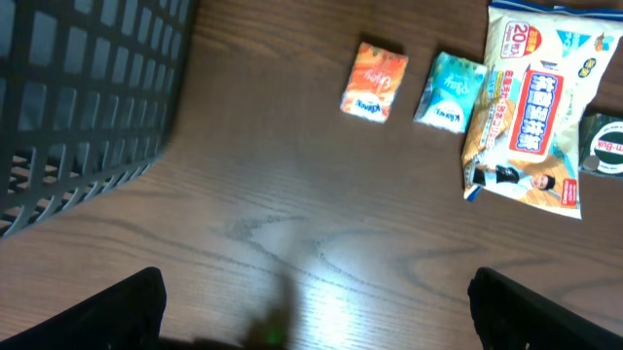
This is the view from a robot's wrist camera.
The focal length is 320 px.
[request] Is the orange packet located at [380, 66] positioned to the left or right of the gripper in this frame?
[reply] right
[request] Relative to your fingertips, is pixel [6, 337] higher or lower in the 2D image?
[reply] lower
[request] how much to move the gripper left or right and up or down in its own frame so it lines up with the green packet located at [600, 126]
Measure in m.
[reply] right by 0.305 metres / down by 0.028 metres
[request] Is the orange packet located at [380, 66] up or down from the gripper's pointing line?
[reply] up
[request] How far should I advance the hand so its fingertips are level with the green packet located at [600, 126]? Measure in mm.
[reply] 253 millimetres
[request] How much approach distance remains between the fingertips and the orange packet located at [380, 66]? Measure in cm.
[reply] 27.5 centimetres
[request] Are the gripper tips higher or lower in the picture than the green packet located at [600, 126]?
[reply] lower
